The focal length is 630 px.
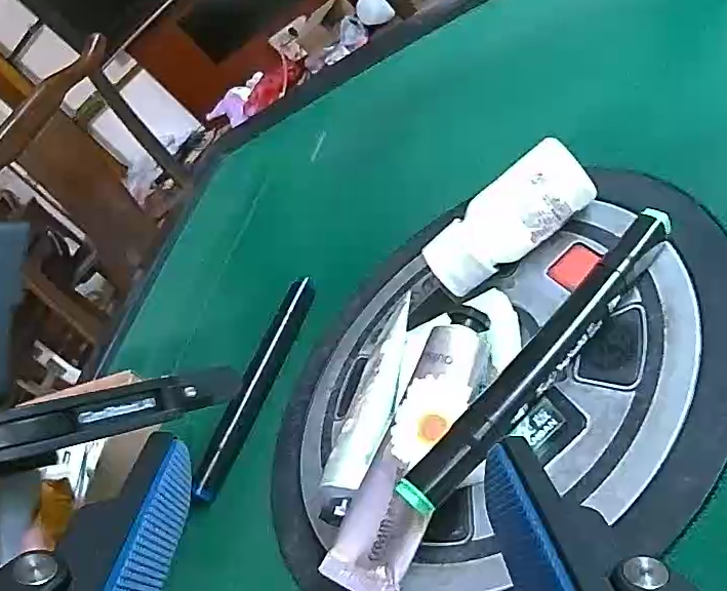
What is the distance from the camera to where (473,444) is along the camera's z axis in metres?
0.208

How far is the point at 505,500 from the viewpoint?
4.06 inches

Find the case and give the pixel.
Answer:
(255, 385)

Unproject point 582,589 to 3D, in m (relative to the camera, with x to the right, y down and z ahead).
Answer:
(0.029, 0.038, 0.073)

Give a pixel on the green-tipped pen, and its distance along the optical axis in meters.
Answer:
(548, 364), 0.219 meters

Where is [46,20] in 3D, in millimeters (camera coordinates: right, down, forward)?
(-1274, -1117, 2164)

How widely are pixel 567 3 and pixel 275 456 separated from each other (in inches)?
14.77

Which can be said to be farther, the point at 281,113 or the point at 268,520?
the point at 281,113

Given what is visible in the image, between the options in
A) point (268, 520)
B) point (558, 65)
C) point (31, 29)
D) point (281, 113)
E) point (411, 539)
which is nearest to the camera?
point (411, 539)

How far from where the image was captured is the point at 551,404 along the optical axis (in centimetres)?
22.9

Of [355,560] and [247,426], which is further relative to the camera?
[247,426]

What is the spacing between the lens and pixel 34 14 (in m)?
2.146

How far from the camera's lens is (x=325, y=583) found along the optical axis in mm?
245

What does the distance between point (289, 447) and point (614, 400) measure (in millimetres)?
171

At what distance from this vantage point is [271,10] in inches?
86.37

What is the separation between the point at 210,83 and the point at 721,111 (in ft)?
8.146

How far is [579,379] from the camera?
0.228 metres

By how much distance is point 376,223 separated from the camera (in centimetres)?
40.3

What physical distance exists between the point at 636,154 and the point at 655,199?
0.036 meters

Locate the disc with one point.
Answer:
(722, 333)
